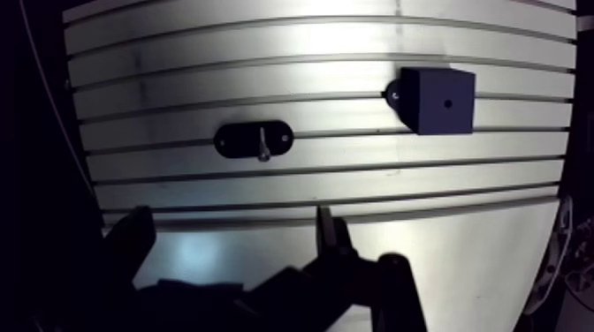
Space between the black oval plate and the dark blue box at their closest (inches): 5.4
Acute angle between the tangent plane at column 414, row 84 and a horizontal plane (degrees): 85
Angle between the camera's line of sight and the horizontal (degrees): 71
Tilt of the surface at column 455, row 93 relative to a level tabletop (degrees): 2
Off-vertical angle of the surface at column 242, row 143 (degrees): 74
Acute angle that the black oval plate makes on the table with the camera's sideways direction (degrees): 1
